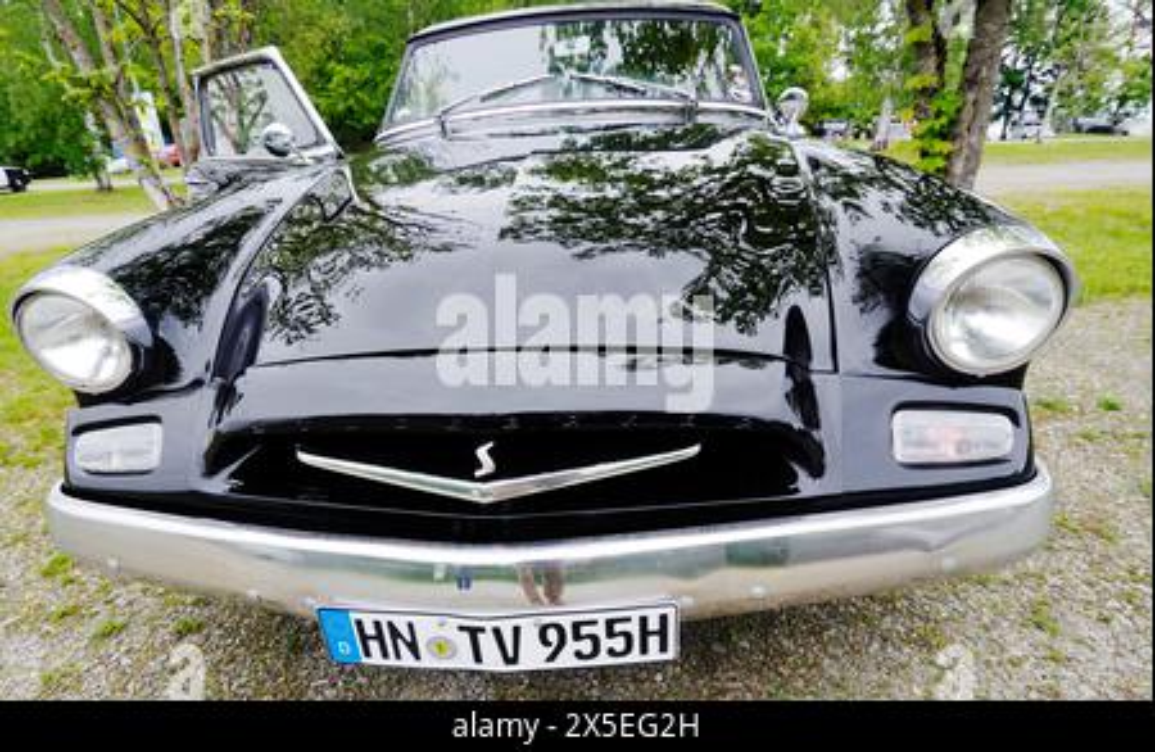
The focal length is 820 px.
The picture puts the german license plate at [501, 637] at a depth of 1.30 m.
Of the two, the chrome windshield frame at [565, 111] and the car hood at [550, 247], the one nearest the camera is the car hood.
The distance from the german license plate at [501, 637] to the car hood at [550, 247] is 0.69 m.
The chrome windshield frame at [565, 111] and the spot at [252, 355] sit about 1.24 m from each other.
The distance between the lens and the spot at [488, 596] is 1.27 m.
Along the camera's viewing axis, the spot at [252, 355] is 1.41 m out.
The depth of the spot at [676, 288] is 1.40 m.
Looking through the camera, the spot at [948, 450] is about 1.30 m away.
